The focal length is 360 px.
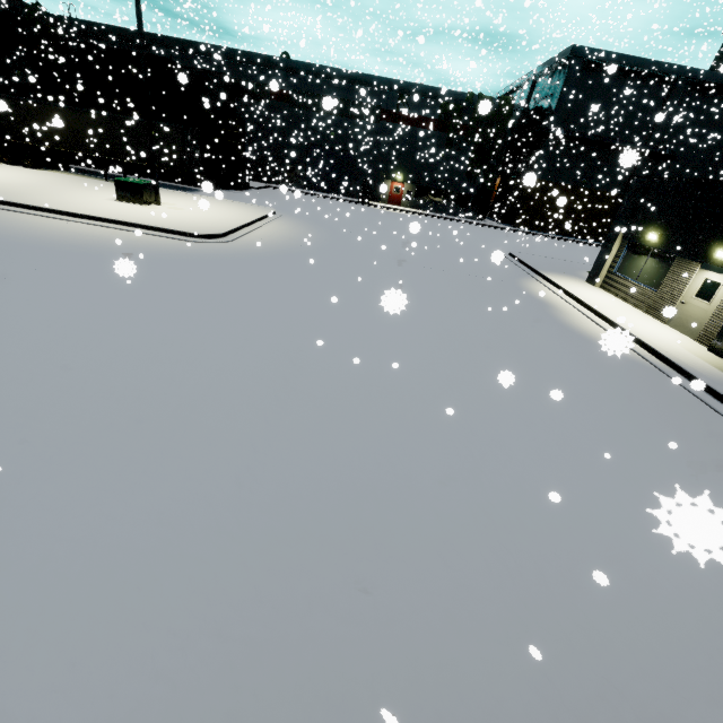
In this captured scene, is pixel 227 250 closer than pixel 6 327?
No

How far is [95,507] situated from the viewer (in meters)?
3.99

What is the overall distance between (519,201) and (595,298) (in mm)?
30804

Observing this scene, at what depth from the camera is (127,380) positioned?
6062mm

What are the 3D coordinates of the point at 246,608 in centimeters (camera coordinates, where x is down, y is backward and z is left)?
(230, -337, 107)

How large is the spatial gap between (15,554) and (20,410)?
2481 millimetres

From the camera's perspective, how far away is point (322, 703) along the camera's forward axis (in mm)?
2865

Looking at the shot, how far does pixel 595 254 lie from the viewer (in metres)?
32.1

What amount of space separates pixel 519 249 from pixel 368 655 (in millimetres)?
29208

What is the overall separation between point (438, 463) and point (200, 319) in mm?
6338

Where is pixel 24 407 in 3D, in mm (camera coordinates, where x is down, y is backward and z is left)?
(652, -5148, 4803)

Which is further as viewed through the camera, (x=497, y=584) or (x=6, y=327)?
(x=6, y=327)

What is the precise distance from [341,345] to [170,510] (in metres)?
5.14

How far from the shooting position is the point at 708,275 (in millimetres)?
12438

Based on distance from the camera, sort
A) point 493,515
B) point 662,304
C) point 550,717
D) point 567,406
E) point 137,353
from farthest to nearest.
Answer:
1. point 662,304
2. point 567,406
3. point 137,353
4. point 493,515
5. point 550,717

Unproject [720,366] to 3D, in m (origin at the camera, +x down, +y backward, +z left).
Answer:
(0.15, -10.61, -10.53)

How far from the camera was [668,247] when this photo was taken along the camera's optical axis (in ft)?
46.7

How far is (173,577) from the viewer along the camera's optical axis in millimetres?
3494

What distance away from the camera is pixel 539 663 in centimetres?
335

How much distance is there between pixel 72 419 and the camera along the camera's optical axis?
5.08 meters

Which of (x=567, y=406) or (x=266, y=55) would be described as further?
(x=266, y=55)

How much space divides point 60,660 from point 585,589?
16.6ft

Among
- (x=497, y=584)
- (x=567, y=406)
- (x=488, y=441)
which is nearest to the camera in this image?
(x=497, y=584)
